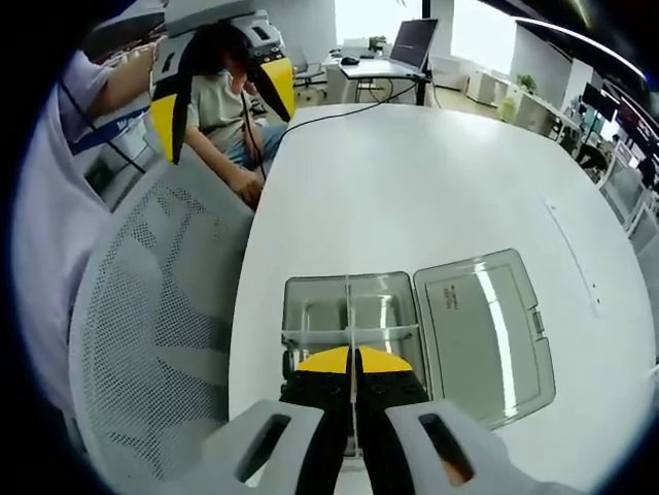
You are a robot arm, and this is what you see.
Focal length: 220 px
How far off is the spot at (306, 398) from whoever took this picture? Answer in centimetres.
It's about 6.2 centimetres away.

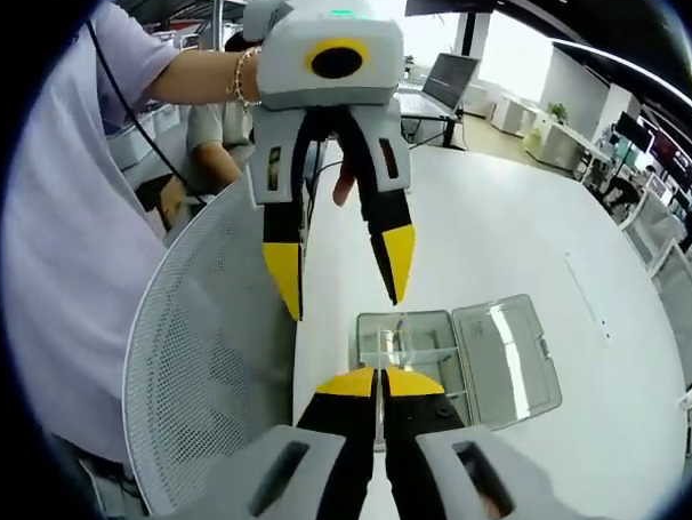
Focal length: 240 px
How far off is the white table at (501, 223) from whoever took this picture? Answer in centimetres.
It's about 46.8 centimetres away.

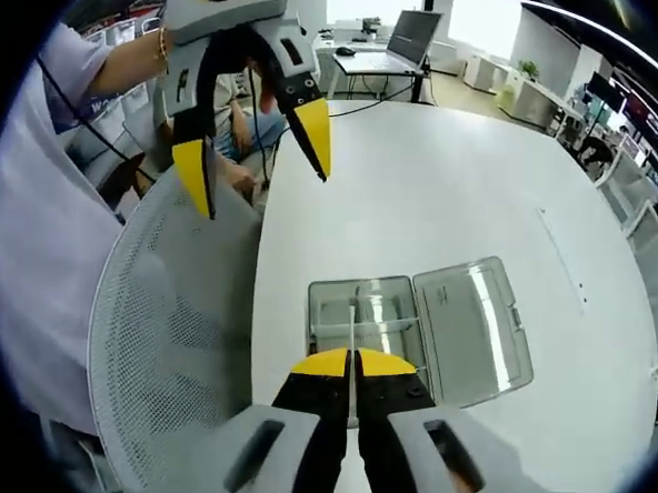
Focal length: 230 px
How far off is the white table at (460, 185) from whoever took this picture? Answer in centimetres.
It's about 41.3 centimetres away.

